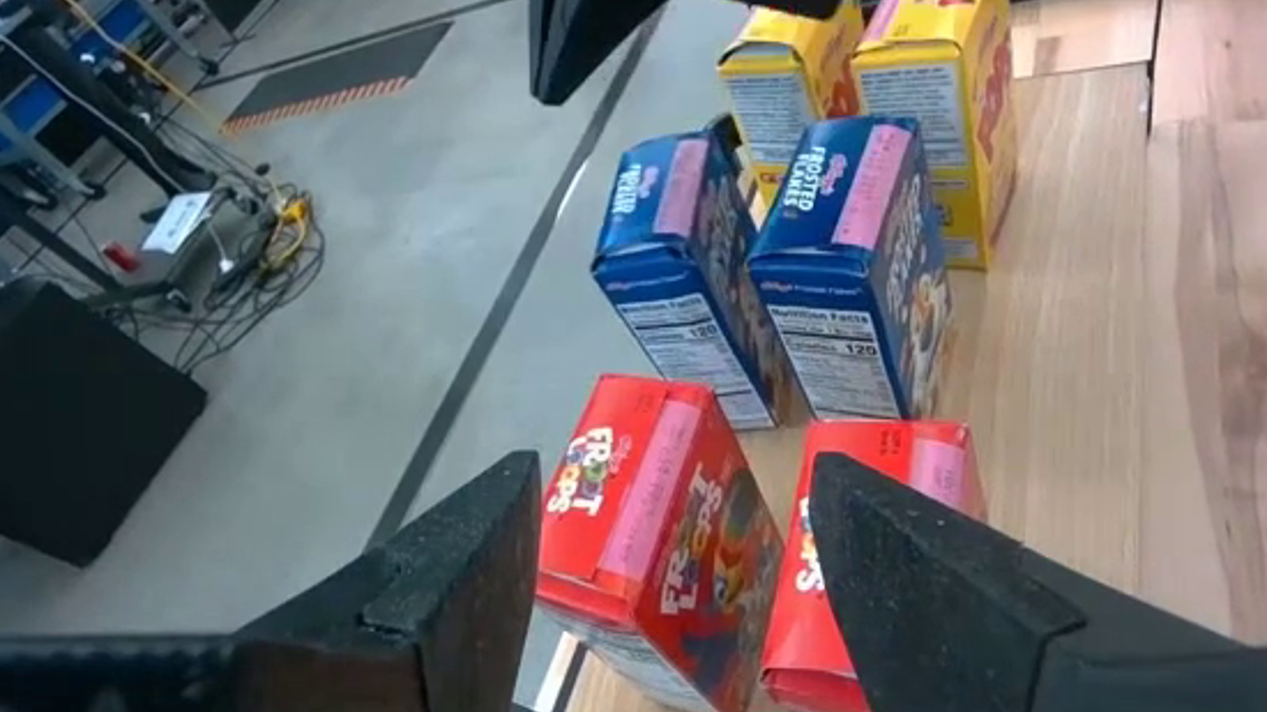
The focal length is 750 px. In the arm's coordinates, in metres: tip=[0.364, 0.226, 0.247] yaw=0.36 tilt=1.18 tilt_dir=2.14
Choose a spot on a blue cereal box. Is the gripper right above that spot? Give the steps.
Blue cereal box: at (846, 254)
Where the gripper would land: (822, 675)
Error right in the picture ≈ 0.034 m
Error up in the picture ≈ 0.120 m
Picture right, in the arm's axes = (cos(yaw), sin(yaw)) = (cos(0.36), sin(0.36)) = (0.936, 0.352)
Picture up, in the arm's axes = (-sin(yaw), cos(yaw)) = (-0.352, 0.936)
Move = error right × picture right + error up × picture up = 0.034 × (0.936, 0.352) + 0.120 × (-0.352, 0.936) = (-0.010, 0.124) m
Goal = tip + move = (0.364, 0.226) + (-0.010, 0.124) = (0.354, 0.350) m
Distance to move = √((-0.010)² + 0.124²) = 0.124 m
Lined up (within 0.02 m)? 0.124 ≥ 0.02, so no
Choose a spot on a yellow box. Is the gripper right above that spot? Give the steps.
Yellow box: at (784, 61)
Where the gripper would land: (822, 675)
Error right in the picture ≈ 0.037 m (measured in the arm's xy plane; from this camera angle, the point appears left of the landing spot)
Error up in the picture ≈ 0.239 m
Picture right, in the arm's axes = (cos(yaw), sin(yaw)) = (cos(0.36), sin(0.36)) = (0.936, 0.352)
Picture up, in the arm's axes = (-sin(yaw), cos(yaw)) = (-0.352, 0.936)
Move = error right × picture right + error up × picture up = 0.037 × (0.936, 0.352) + 0.239 × (-0.352, 0.936) = (-0.049, 0.237) m
Goal = tip + move = (0.364, 0.226) + (-0.049, 0.237) = (0.315, 0.463) m
Distance to move = √((-0.049)² + 0.237²) = 0.242 m
Lined up (within 0.02 m)? 0.242 ≥ 0.02, so no
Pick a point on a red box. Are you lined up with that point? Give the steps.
Red box: at (917, 450)
Where the gripper would land: (822, 675)
Error right in the picture ≈ 0.034 m
Error up in the picture ≈ 0.046 m
Picture right, in the arm's axes = (cos(yaw), sin(yaw)) = (cos(0.36), sin(0.36)) = (0.936, 0.352)
Picture up, in the arm's axes = (-sin(yaw), cos(yaw)) = (-0.352, 0.936)
Move = error right × picture right + error up × picture up = 0.034 × (0.936, 0.352) + 0.046 × (-0.352, 0.936) = (0.016, 0.055) m
Goal = tip + move = (0.364, 0.226) + (0.016, 0.055) = (0.380, 0.281) m
Distance to move = √(0.016² + 0.055²) = 0.057 m
Lined up (within 0.02 m)? 0.057 ≥ 0.02, so no
